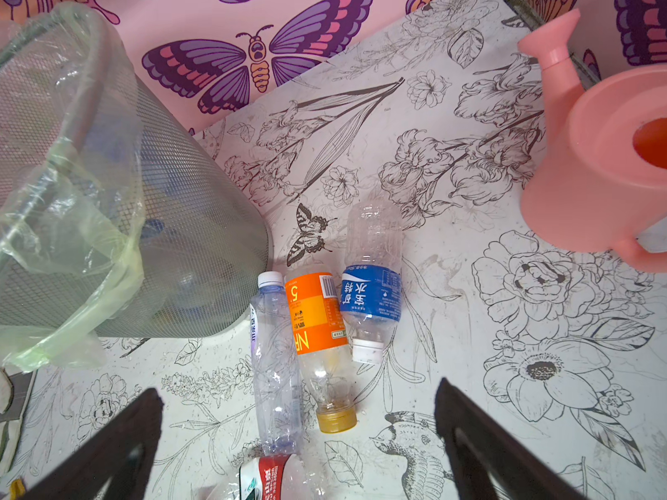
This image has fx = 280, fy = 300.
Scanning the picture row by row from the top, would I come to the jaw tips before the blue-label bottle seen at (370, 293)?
No.
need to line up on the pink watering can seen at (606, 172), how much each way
Right by 21.0 cm, up by 4.3 cm.
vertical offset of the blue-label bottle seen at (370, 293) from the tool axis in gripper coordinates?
Down by 7.9 cm.
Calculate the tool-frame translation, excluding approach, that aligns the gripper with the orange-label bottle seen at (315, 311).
Right by 1.7 cm, down by 10.7 cm.
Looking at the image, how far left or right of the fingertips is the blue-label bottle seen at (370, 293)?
Right by 7.1 cm.
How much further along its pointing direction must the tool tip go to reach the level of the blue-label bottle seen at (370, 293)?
17.0 cm.
